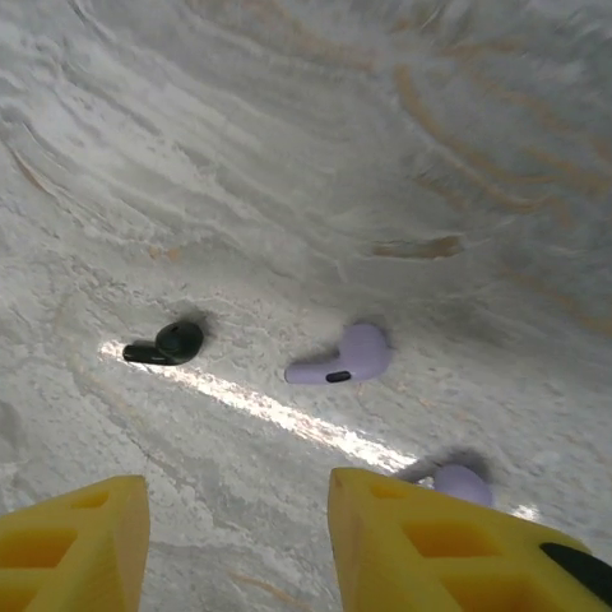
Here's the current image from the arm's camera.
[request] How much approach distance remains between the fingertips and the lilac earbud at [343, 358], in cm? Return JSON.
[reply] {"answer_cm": 5.4}
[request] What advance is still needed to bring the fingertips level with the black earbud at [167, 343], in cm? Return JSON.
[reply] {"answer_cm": 6.9}
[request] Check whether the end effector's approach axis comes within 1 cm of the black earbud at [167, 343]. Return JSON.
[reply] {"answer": false}
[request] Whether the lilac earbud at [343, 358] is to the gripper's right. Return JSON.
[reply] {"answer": true}
